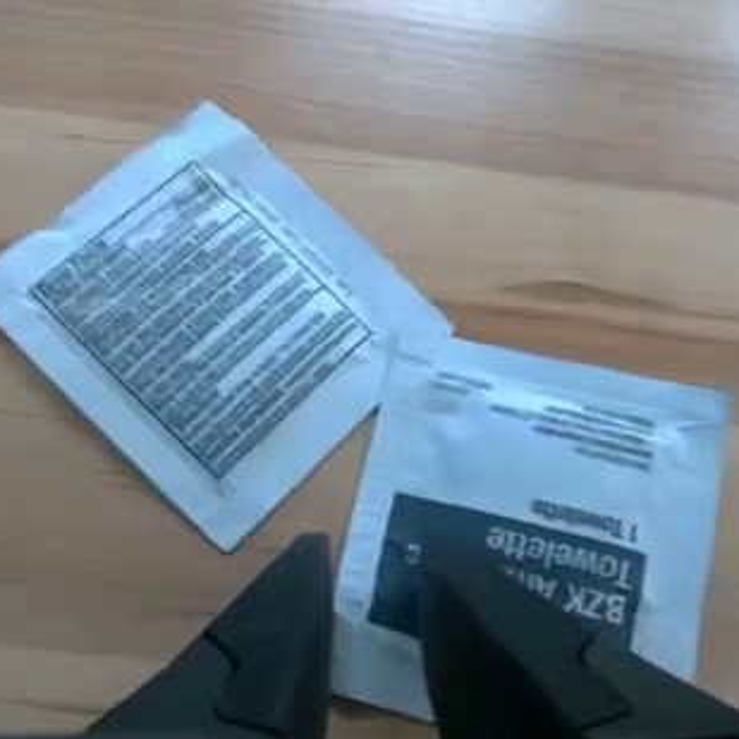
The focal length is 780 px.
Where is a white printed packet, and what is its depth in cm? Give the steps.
Location: (202, 302)
Edge pixels: (89, 191), (340, 441)
Apparent span = √((340 - 89)² + (441 - 191)²) = 354 px
Physical span ≈ 5.3 cm
Depth = focal length × physical span / apparent span = 780 × 5.3 / 354 = 11.7 cm
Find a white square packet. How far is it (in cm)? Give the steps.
Location: (546, 462)
Edge pixels: (352, 517), (710, 566)
Apparent span = √((710 - 352)² + (566 - 517)²) = 361 px
Physical span ≈ 5.2 cm
Depth = focal length × physical span / apparent span = 780 × 5.2 / 361 = 11.2 cm
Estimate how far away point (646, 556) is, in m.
0.109
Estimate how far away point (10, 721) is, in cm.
9.4
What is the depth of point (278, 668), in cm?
6.7
